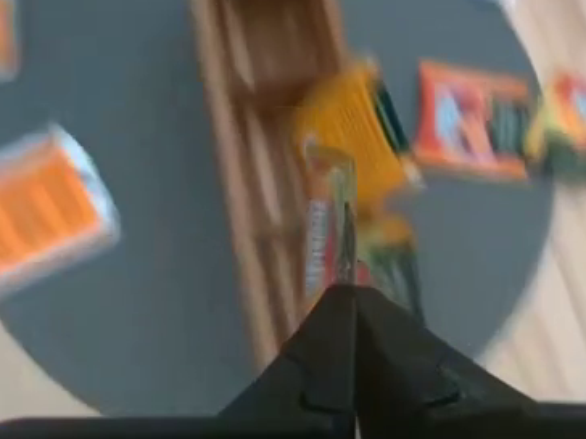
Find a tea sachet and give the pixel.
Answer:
(326, 233)

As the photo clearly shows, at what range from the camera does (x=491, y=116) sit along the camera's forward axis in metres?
0.340

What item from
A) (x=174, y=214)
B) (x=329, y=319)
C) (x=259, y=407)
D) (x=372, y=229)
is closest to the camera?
(x=259, y=407)

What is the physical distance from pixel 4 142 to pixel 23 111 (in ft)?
0.068

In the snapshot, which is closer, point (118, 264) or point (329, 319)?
point (329, 319)

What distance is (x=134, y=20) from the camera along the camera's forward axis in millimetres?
322

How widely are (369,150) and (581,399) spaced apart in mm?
211

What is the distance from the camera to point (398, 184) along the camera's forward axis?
0.839 ft

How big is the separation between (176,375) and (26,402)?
0.078 metres

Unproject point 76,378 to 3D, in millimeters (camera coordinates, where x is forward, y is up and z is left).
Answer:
(278, -85, 115)

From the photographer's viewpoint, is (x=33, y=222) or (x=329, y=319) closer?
(x=329, y=319)

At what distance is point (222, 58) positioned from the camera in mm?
274

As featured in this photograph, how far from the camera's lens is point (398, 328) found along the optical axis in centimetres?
8.3

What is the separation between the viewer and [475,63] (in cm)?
35.0

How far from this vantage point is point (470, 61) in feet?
1.148

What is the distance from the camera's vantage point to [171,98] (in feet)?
1.034

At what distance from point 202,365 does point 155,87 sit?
0.543 feet

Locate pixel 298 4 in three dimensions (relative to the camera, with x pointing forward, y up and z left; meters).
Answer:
(0.326, 0.135, -0.004)
